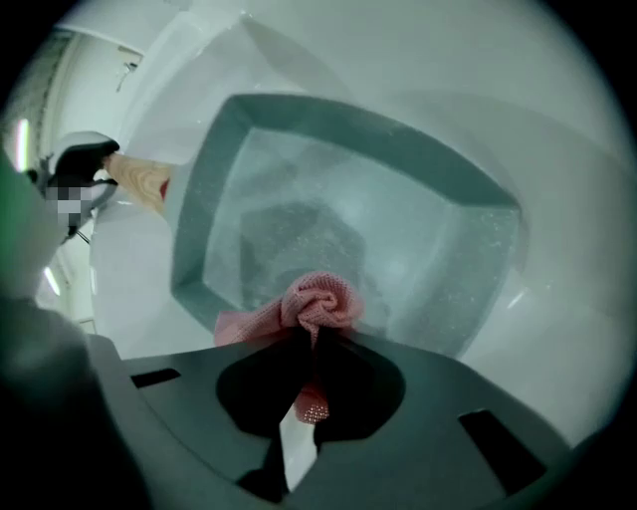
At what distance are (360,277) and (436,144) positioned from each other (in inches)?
3.74

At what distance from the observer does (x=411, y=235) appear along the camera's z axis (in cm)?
9.5

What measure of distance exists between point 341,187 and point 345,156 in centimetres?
2.3

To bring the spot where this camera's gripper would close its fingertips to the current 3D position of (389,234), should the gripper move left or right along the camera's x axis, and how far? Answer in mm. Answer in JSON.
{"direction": "right", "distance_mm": 57}

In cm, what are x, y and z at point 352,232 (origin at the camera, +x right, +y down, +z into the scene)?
(2.4, -1.4, 10.2)

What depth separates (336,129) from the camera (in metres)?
0.083

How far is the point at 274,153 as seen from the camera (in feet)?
0.337

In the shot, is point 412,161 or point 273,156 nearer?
point 412,161

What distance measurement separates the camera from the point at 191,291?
10.4 cm

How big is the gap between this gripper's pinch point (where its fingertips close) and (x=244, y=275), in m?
0.064

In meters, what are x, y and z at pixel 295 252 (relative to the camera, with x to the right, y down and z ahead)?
(-0.017, 0.000, 0.109)

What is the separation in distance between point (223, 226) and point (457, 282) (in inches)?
7.57

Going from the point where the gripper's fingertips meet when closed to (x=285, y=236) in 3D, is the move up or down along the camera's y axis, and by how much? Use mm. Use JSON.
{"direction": "up", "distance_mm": 65}

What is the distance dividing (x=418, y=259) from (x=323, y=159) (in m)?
0.099

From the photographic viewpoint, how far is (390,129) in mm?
66

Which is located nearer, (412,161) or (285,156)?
(412,161)

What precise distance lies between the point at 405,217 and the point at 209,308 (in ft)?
0.537

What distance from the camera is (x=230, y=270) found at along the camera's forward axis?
11.6 centimetres

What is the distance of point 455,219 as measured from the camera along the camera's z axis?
0.088 m

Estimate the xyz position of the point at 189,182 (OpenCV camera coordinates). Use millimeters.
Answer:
(-88, -47, 79)

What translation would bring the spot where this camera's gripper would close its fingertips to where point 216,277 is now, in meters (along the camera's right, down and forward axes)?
(-0.084, -0.031, 0.012)

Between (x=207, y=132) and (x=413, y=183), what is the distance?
0.483 ft

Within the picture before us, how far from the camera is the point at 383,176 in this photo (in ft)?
0.308

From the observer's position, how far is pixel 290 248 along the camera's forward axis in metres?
0.109
